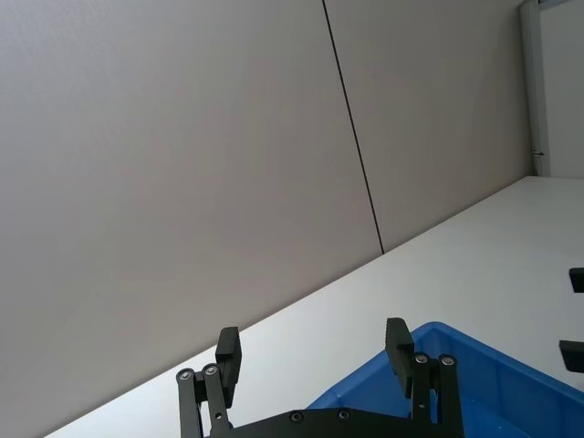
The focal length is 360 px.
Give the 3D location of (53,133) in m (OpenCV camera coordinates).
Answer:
(-0.274, -0.091, 0.407)

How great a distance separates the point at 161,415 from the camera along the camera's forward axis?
1.334 ft

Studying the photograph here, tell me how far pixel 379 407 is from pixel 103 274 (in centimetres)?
34.8

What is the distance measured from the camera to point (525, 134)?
745 millimetres

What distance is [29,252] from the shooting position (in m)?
0.407

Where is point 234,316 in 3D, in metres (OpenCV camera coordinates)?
(-0.085, 0.150, 0.525)

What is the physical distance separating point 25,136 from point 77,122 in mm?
54

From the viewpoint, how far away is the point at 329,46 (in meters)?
0.538

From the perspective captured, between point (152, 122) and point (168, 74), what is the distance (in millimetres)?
64

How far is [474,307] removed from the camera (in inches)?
17.49

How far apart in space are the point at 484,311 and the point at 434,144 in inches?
12.88

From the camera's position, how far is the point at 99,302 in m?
0.442

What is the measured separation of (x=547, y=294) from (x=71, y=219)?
57.8cm

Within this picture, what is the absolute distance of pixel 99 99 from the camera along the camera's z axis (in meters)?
0.422

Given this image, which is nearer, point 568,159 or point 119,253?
point 119,253

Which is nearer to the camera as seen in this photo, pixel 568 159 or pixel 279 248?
pixel 279 248

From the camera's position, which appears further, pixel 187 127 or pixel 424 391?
pixel 187 127

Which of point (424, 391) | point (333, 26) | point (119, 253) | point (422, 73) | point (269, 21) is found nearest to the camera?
point (424, 391)

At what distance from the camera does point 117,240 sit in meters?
0.445

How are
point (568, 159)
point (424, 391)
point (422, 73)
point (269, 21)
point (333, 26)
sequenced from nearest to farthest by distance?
point (424, 391)
point (269, 21)
point (333, 26)
point (422, 73)
point (568, 159)

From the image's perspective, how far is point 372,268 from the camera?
0.595m

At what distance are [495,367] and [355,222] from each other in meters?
0.342

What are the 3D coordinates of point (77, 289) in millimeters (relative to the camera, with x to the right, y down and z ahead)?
(-261, 92, 430)
